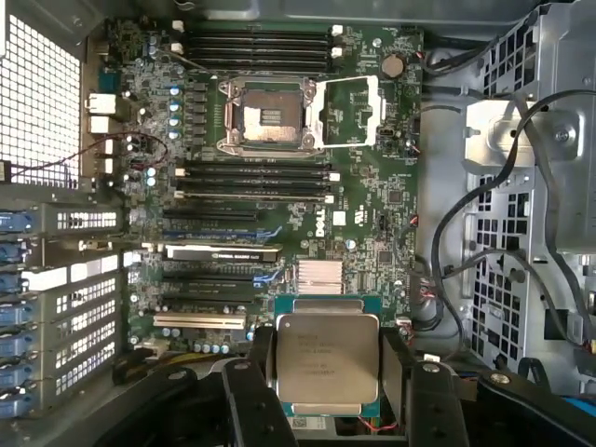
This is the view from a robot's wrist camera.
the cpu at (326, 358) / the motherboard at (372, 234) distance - 220 mm.
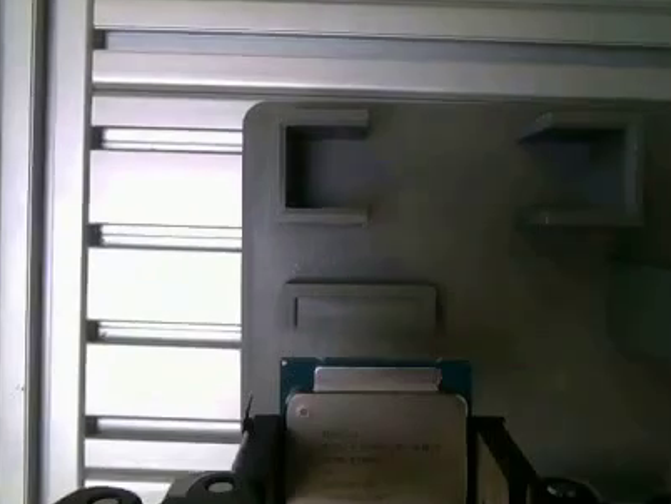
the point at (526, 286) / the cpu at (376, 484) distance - 133 mm.
